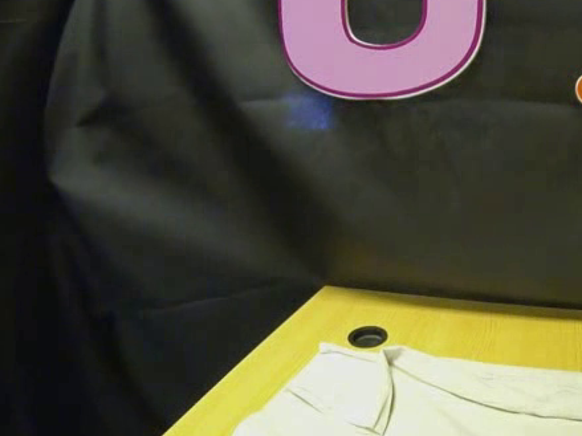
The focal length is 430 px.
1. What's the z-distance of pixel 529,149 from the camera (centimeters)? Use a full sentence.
In camera coordinates, pixel 529,149 has a depth of 41.7 cm.
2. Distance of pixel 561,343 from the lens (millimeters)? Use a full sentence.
The distance between the lens and pixel 561,343 is 417 mm.
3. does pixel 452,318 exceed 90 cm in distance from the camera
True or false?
False
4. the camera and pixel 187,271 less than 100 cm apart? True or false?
True
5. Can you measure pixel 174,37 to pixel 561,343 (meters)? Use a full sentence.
A string stretched from pixel 174,37 to pixel 561,343 would measure 0.732 m.
